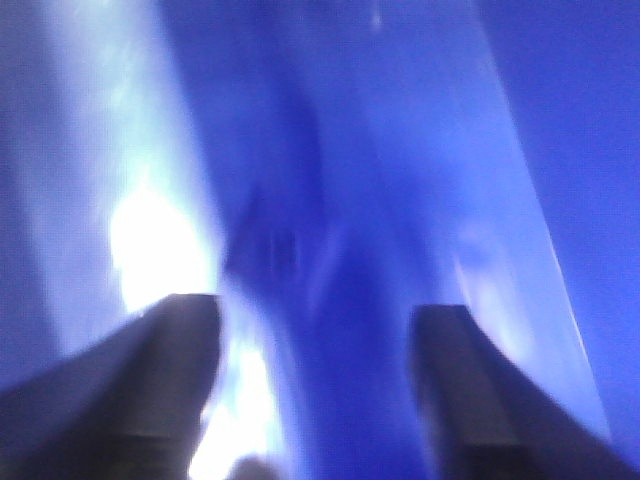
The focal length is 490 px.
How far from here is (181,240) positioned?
27.7 cm

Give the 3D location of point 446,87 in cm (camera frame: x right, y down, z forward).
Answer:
(8.5, -8.1, 30.5)

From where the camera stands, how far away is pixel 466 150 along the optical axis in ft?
0.987

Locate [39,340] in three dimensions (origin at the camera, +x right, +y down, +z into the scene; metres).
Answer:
(-0.141, 0.064, 0.262)

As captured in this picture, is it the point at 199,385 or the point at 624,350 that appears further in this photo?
the point at 624,350

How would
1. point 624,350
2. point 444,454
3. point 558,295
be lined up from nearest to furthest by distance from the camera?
point 444,454 → point 624,350 → point 558,295

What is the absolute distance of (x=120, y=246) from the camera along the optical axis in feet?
0.896

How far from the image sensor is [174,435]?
0.256ft

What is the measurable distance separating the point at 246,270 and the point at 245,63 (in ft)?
0.402

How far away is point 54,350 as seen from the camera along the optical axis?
263 mm

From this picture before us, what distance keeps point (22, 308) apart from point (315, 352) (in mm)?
157

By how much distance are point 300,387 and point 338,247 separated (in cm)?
8.0

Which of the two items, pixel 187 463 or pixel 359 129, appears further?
pixel 359 129

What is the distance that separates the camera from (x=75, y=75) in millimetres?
283

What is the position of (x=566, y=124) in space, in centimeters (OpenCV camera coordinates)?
(13.6, -5.0, 26.3)

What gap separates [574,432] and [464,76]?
10.67 inches

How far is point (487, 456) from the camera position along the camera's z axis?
69 mm

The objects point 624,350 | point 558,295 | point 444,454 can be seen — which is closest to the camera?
point 444,454

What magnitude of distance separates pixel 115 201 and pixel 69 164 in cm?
3.2

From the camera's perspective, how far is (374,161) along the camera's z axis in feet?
0.966

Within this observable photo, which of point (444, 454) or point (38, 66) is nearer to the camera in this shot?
point (444, 454)

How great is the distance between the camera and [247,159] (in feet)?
0.940

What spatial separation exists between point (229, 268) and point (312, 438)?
0.338 ft
